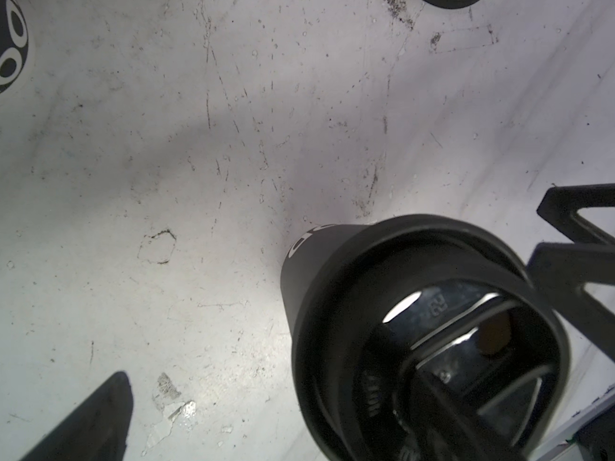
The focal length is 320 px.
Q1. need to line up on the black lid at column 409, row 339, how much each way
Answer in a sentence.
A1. Lining up the fingers on the black lid at column 409, row 339 means moving them 39 mm right and 17 mm up.

